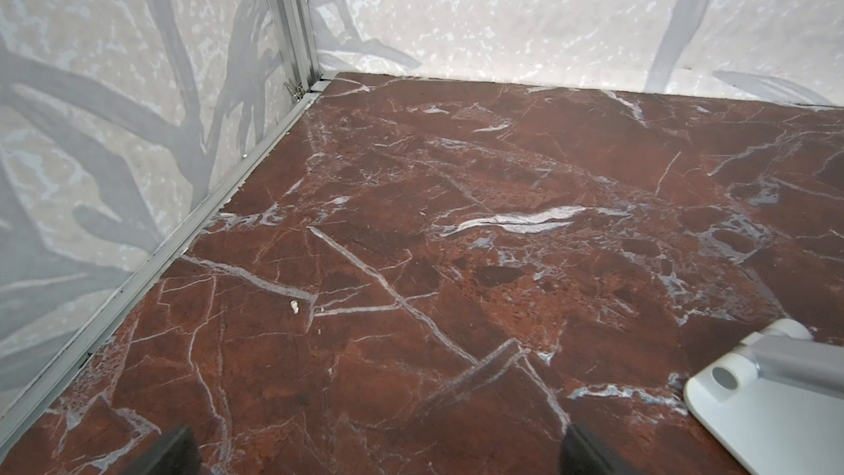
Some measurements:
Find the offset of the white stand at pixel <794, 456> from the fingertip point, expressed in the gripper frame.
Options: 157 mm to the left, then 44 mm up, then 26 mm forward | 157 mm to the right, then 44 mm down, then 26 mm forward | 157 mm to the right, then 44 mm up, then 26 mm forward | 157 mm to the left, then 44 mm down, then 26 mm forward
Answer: 157 mm to the right, then 44 mm down, then 26 mm forward
